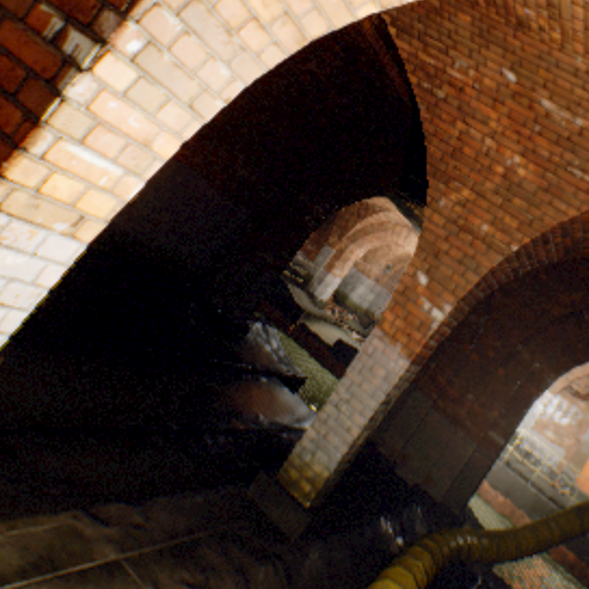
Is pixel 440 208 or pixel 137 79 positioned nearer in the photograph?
pixel 137 79

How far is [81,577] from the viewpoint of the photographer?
4366 millimetres

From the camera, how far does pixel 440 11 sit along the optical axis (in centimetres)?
525

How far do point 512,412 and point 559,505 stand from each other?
13741 mm

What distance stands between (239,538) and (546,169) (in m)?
3.84

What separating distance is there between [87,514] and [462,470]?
7225 mm

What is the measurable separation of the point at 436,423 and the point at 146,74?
980cm

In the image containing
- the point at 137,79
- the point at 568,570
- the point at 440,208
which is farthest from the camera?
the point at 568,570

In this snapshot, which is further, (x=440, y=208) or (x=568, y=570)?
(x=568, y=570)

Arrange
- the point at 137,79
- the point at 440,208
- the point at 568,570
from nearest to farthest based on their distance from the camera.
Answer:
the point at 137,79, the point at 440,208, the point at 568,570

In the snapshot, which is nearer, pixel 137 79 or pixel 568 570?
pixel 137 79

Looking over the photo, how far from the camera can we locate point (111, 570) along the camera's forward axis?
4.59m

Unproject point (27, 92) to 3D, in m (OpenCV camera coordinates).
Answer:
(-0.74, -0.58, 1.99)

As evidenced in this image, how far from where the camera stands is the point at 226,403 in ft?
34.8

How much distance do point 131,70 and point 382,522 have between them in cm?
765

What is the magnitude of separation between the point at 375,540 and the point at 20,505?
4.56 m

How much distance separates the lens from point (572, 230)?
236 inches

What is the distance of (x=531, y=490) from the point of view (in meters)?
22.2

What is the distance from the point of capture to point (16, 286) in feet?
7.61

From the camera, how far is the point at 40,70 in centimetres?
198

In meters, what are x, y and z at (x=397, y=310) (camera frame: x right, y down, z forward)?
(1.00, 0.11, 6.63)

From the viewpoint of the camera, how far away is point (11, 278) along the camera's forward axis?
89.8 inches

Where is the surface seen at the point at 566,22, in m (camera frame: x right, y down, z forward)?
(1.81, -1.80, 4.18)
